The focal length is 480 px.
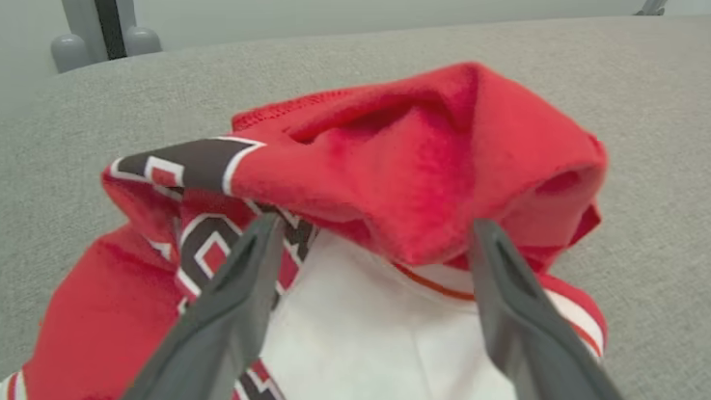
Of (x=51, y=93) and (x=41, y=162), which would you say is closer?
(x=41, y=162)

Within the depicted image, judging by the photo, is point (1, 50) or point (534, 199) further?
point (1, 50)

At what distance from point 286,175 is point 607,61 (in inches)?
15.72

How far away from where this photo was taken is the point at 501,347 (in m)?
0.083

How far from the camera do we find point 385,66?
0.365 m

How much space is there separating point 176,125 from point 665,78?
1.343ft

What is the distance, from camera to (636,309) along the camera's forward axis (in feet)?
0.709

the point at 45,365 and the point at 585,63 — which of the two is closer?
the point at 45,365

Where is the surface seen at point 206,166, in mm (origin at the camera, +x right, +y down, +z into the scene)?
(-43, -10, 138)

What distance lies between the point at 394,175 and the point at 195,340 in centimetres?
7.2

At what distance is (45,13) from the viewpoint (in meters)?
0.535

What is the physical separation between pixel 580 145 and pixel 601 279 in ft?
0.448

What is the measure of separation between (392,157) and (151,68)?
0.267 meters

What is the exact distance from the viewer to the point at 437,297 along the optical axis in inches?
6.38

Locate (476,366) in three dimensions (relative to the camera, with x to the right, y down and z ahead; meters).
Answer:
(0.039, 0.055, 0.151)

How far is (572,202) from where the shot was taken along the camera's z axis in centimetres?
12.3

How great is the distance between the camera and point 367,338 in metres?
0.147

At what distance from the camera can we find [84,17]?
1.839ft

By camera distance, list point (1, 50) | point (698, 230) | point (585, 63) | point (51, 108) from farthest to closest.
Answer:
point (1, 50) → point (585, 63) → point (51, 108) → point (698, 230)

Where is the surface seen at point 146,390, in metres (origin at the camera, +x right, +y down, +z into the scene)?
(-0.029, 0.027, 0.066)

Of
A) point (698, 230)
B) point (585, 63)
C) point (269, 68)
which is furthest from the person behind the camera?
point (585, 63)

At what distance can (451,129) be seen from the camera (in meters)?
0.135
